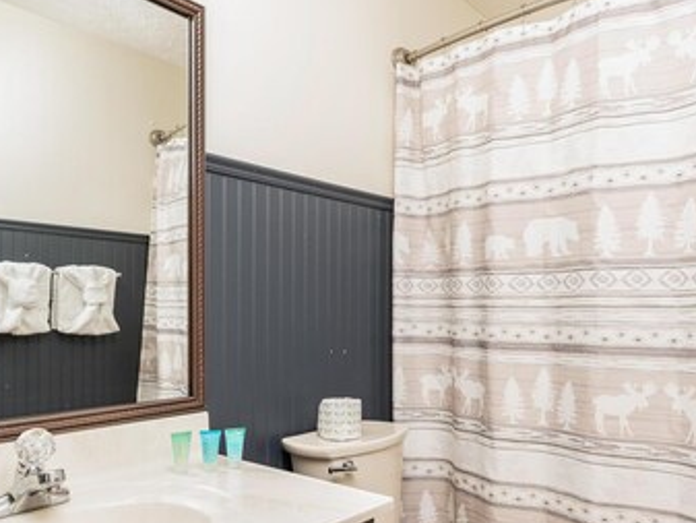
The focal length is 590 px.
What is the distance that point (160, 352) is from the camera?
129cm

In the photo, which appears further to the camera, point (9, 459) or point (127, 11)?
point (127, 11)

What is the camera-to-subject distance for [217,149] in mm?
1444

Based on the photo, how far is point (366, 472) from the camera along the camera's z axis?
60.8 inches

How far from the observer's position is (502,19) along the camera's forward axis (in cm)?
181

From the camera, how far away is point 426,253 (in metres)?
1.95

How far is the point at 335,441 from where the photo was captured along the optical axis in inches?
60.8

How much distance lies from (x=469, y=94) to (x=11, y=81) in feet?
4.17

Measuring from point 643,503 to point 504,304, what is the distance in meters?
0.62

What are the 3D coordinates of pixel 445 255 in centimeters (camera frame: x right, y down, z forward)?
(31, -1, 192)

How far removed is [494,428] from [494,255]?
0.51 meters

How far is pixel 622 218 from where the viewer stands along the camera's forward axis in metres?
1.56

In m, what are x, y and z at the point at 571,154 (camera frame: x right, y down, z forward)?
(0.60, -0.29, 1.66)

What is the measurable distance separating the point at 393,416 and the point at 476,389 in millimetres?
304

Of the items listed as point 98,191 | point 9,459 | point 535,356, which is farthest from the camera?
point 535,356

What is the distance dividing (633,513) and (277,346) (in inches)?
39.6

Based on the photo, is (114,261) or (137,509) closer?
(137,509)

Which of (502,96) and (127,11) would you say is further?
(502,96)

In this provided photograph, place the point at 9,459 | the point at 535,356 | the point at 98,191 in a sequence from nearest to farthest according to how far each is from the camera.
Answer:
the point at 9,459, the point at 98,191, the point at 535,356

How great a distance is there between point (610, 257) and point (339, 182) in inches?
30.9

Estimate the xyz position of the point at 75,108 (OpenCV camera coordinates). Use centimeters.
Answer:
(-54, -30, 120)

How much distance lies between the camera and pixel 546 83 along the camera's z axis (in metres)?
1.72

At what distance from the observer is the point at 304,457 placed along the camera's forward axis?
150 centimetres
